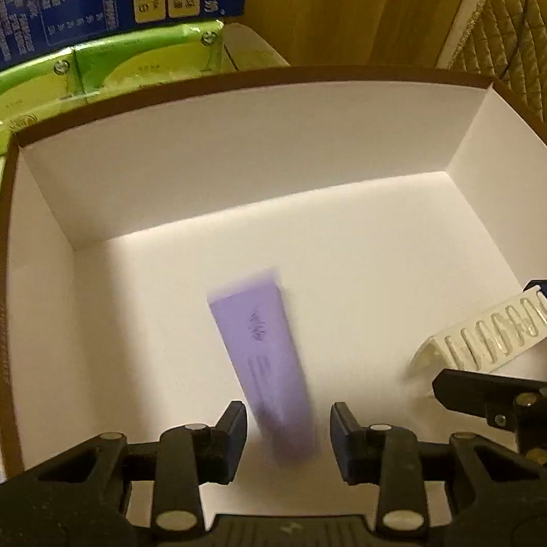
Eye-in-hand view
Input: If I nudge the purple tube closer to the clip, which way does it travel in the photo, right or left? Format: JSON
Output: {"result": "right"}
Input: For someone facing the camera, would it be right to tell them the clip is on their left compared to the purple tube? Format: JSON
Output: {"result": "yes"}
